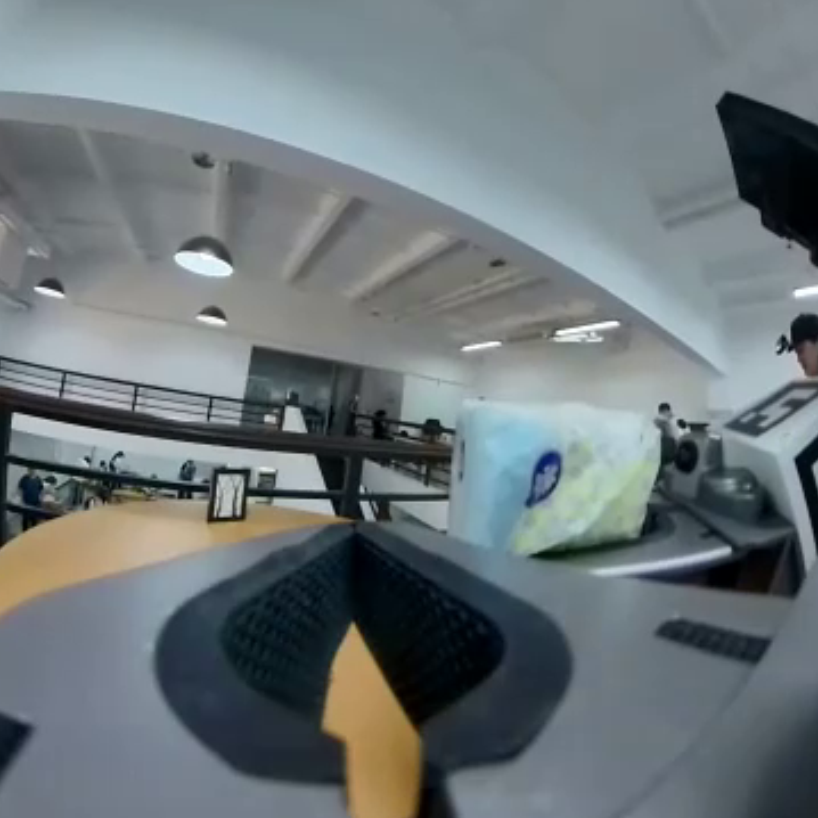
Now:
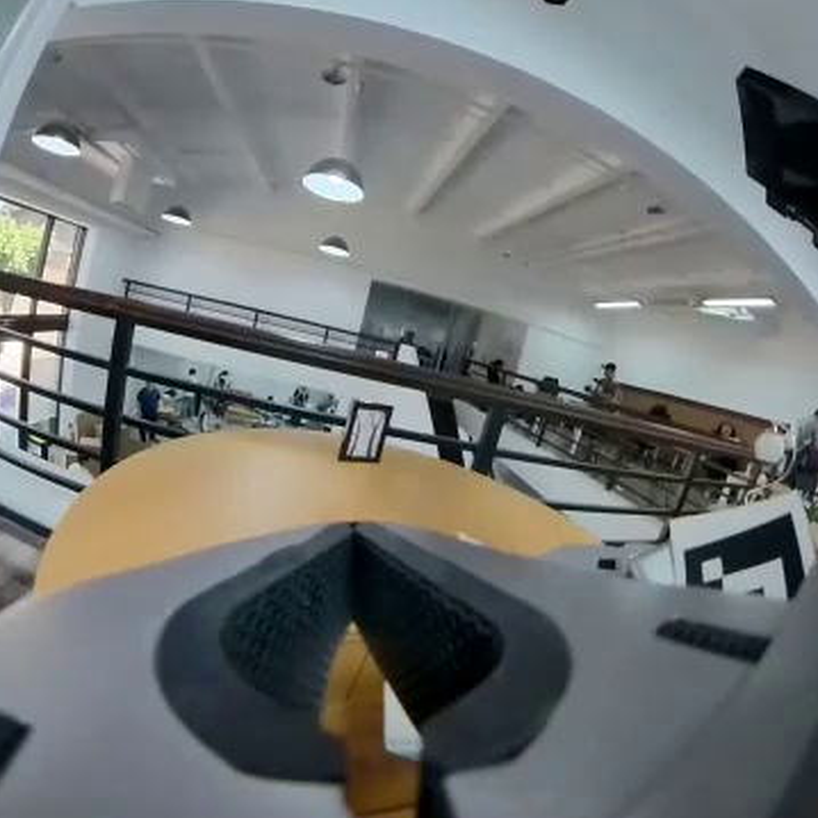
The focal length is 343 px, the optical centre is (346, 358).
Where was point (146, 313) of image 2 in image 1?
[25, 401]
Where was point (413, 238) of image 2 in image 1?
[288, 303]
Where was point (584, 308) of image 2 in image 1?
[453, 353]
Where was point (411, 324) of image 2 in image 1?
[295, 385]
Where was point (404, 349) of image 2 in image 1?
[290, 412]
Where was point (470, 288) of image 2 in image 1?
[347, 346]
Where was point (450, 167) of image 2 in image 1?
[316, 237]
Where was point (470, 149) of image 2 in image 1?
[334, 221]
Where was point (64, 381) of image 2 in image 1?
out of view
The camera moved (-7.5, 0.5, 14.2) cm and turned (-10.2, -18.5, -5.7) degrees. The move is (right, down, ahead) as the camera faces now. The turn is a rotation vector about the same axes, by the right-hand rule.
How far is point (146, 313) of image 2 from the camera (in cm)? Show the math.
In image 1: (25, 401)
Lens distortion: too large to triangulate
Depth ≈ 89.3 cm
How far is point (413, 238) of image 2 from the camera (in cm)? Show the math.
In image 1: (288, 303)
Lens distortion: small
Corrected for the turn = (288, 303) rotated by (10.2, 18.5, 5.7) degrees = (409, 237)
Shift in x = 409 - 413 = -4 px, too small to triangulate
Depth ≈ 510.6 cm
